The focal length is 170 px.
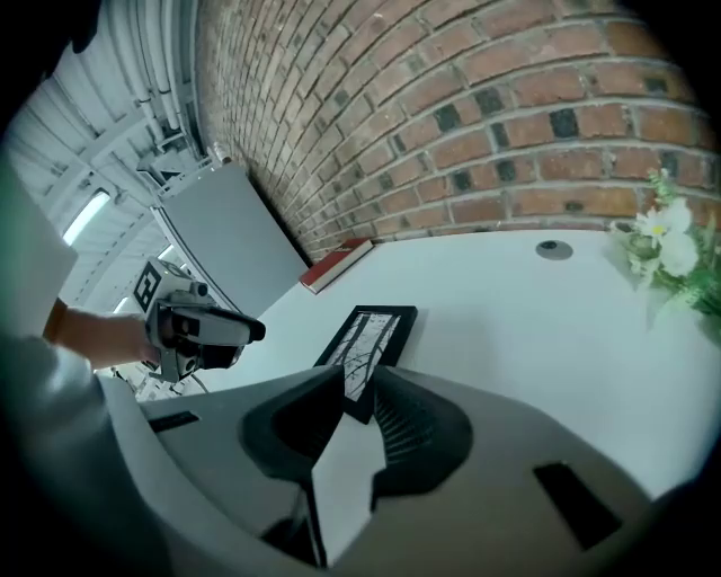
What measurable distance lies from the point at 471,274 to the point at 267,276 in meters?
1.00

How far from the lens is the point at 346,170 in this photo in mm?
437

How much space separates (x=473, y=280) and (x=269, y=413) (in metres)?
0.27

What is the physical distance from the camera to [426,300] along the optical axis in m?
0.25

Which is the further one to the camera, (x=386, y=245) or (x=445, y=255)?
(x=386, y=245)

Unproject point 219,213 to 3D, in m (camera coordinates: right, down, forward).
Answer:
(-0.775, -0.397, 0.726)

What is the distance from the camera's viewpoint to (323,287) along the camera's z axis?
1.600 ft

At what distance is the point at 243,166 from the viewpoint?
87.6 centimetres

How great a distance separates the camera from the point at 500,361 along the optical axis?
128mm

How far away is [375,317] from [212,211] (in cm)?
104.4

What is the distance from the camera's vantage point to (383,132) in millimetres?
292

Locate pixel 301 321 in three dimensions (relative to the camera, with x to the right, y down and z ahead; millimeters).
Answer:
(-147, 86, 398)

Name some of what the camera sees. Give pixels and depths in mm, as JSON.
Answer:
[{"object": "grey cabinet", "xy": [220, 243], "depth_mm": 752}]

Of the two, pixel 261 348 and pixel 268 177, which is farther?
pixel 268 177

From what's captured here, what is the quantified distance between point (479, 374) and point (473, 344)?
3.5cm

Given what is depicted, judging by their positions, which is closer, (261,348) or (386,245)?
(261,348)

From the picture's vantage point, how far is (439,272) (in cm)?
28.2

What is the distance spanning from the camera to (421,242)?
40.8 cm
